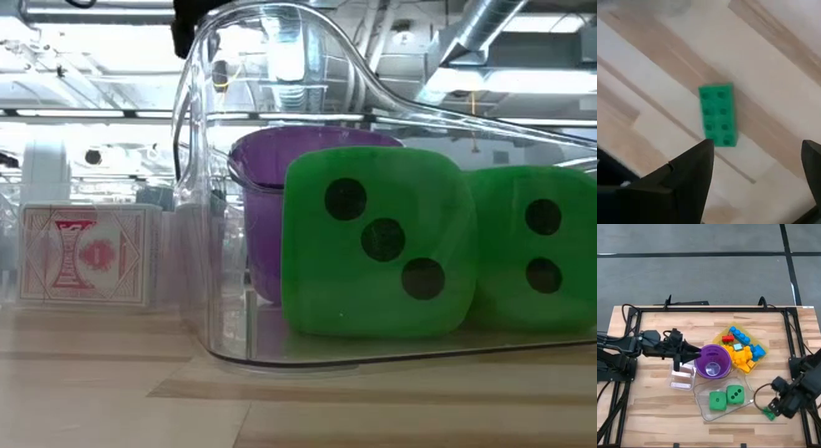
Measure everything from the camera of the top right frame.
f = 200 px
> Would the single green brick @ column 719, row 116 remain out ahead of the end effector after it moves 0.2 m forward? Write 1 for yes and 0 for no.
0
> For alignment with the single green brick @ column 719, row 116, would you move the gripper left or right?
left
